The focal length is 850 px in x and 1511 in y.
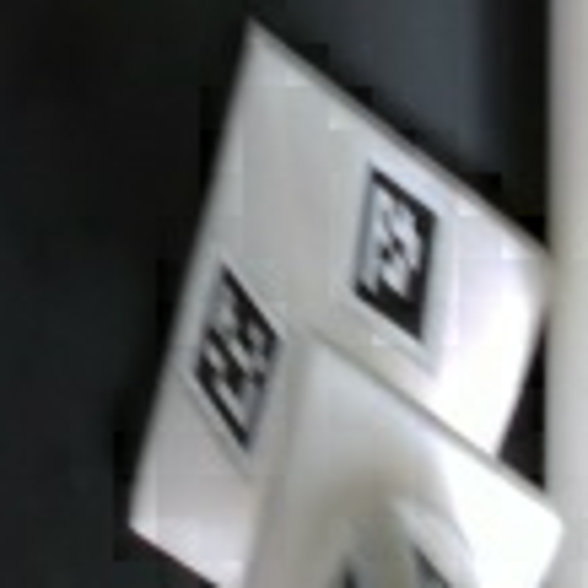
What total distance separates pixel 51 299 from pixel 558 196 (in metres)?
0.134

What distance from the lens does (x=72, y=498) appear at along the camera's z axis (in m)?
0.240

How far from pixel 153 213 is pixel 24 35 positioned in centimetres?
4.2

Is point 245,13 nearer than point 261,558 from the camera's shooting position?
No

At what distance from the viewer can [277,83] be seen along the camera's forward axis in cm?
20.9

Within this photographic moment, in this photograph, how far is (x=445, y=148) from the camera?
0.229 meters

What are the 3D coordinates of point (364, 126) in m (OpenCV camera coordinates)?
(0.017, -0.023, 0.213)

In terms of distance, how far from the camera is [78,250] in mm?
224

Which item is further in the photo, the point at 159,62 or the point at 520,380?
the point at 520,380

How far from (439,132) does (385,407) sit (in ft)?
0.226

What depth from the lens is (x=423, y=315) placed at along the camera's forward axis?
221 millimetres

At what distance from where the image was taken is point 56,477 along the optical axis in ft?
0.783

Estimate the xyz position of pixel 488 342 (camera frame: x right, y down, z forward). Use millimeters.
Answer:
(50, 7, 229)

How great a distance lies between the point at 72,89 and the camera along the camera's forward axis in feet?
0.700

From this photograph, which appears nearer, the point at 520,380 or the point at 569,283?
the point at 569,283

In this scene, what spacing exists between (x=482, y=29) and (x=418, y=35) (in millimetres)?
16

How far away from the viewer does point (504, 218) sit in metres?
0.230
